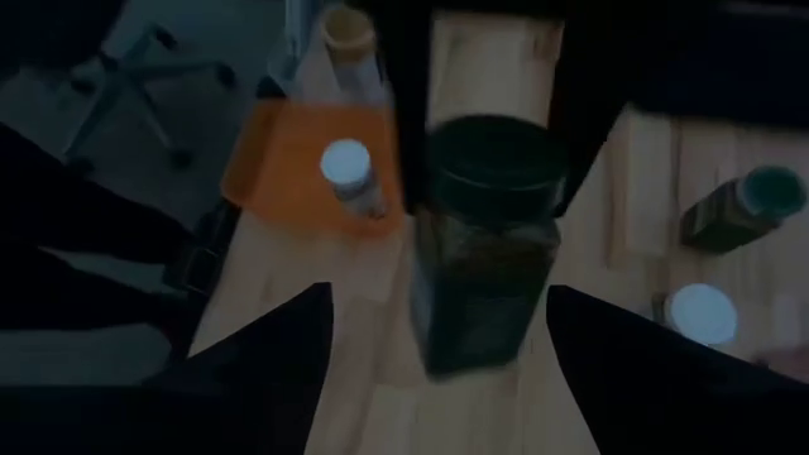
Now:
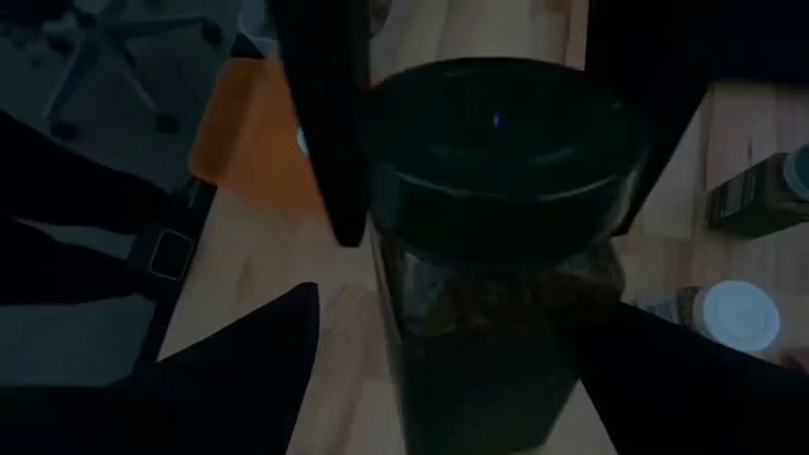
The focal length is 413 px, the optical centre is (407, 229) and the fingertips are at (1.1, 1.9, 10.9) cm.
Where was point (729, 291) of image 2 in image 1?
[693, 293]
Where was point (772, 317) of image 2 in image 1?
[730, 316]
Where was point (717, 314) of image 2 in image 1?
[684, 313]
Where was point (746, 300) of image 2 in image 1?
[708, 301]
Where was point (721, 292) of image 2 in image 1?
[686, 294]
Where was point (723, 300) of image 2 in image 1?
[688, 301]
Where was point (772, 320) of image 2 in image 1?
[730, 320]
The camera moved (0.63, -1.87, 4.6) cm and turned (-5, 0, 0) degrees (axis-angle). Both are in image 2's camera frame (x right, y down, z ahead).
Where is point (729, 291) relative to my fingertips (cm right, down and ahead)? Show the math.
Same point in image 1: (693, 293)
Lens distortion: small
Without the rotation = (693, 293) rotated by (5, 0, 0) degrees = (690, 256)
Disparity in x = 690 - 729 = -39 px
Pixels from centre = 690 - 407 = 283 px
Depth = (focal length * move right - pixels from centre * move ahead) / disparity = (413 * 0.63 - 283 * 4.6) / (-39) = (260.19 - 1301.8) / (-39) = -1041.61 / (-39) = 26.7 cm
Right of the camera: about 21.2 cm
Down from the camera: about 4.1 cm
Offset = (right, down, depth) - fingertips = (21.2, 4.1, 26.7) - (1.1, 1.9, 10.9) = (20.1, 2.2, 15.8) cm
Between the fingers? no
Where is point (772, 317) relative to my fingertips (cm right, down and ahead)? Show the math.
Same point in image 1: (730, 316)
Lens distortion: small
Without the rotation = (730, 316) rotated by (5, 0, 0) degrees = (725, 279)
Disparity in x = 725 - 772 = -47 px
Pixels from centre = 725 - 407 = 318 px
Depth = (focal length * move right - pixels from centre * move ahead) / disparity = (413 * 0.63 - 318 * 4.6) / (-47) = (260.19 - 1462.8) / (-47) = -1202.61 / (-47) = 25.6 cm
Right of the camera: about 23.0 cm
Down from the camera: about 5.6 cm
Offset = (right, down, depth) - fingertips = (23.0, 5.6, 25.6) - (1.1, 1.9, 10.9) = (21.9, 3.7, 14.7) cm
Between the fingers? no
